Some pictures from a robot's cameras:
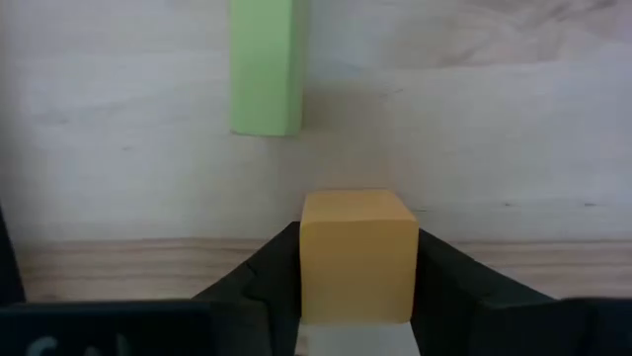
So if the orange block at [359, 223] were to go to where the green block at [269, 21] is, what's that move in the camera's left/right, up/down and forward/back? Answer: 2.0 centimeters to the left, 4.4 centimeters up and 1.0 centimeters back
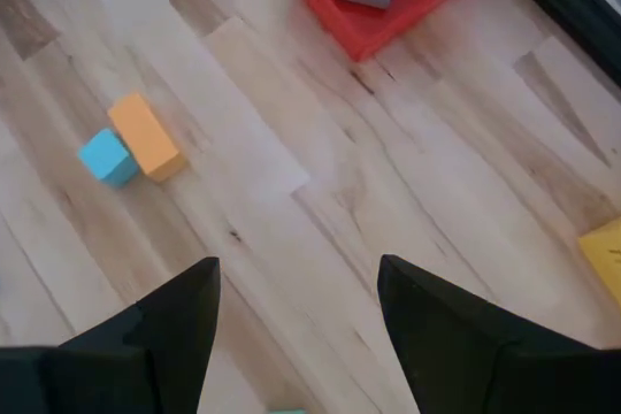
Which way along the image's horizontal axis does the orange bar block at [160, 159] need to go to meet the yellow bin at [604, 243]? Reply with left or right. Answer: right
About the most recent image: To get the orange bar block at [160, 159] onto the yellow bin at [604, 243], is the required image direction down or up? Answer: down
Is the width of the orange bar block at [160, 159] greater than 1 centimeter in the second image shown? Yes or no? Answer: yes
